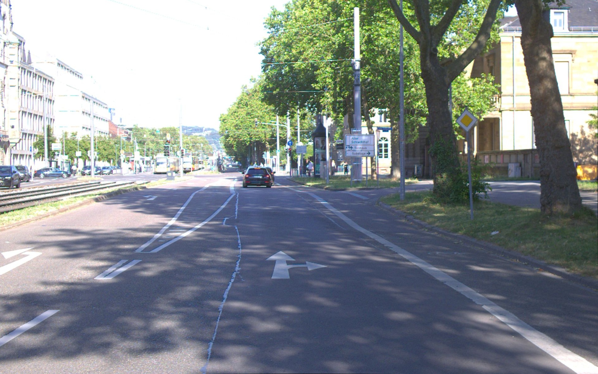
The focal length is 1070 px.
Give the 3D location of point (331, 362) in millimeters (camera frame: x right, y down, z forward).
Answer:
(275, 1404, 8405)

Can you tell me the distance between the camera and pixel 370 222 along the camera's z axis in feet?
99.8

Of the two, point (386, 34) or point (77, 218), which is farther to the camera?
point (386, 34)

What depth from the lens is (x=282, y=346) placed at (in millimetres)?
9177

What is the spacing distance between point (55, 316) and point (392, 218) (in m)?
22.2

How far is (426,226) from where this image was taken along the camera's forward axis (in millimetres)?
29824

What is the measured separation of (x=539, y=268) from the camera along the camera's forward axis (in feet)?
56.9

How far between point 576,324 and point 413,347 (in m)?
2.58

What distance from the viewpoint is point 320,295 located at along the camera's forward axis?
12.8 meters

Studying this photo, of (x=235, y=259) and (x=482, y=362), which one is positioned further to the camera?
(x=235, y=259)

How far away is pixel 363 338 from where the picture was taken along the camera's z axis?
32.0 feet

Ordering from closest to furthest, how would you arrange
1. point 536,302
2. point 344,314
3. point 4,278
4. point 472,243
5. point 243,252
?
point 344,314, point 536,302, point 4,278, point 243,252, point 472,243

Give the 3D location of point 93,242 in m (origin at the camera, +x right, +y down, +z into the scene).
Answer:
(-3.95, 1.14, 20.68)

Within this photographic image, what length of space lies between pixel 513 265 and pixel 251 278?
519cm

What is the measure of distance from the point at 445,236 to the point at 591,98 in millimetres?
47361

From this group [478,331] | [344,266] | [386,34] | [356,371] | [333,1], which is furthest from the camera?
[333,1]

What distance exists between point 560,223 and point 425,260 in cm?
449

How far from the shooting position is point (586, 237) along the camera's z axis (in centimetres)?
1984

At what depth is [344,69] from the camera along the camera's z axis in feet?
223

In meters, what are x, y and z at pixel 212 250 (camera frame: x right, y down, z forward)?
(-1.56, 1.21, 19.55)

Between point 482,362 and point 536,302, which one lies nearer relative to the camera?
point 482,362

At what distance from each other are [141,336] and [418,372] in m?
2.81

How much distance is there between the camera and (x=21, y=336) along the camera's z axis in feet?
31.2
